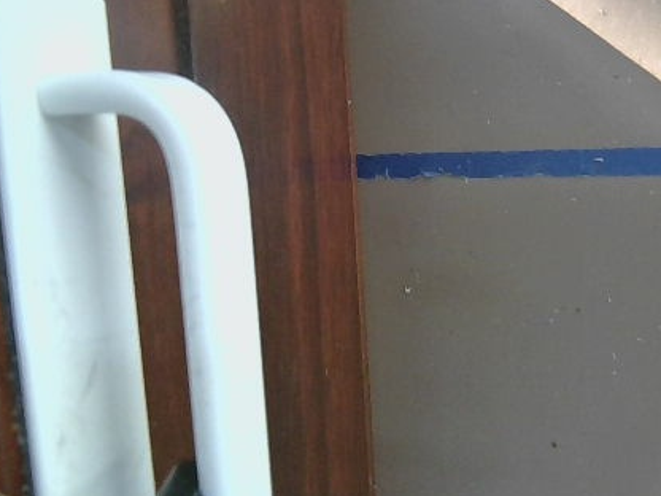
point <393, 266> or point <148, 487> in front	point <148, 487>
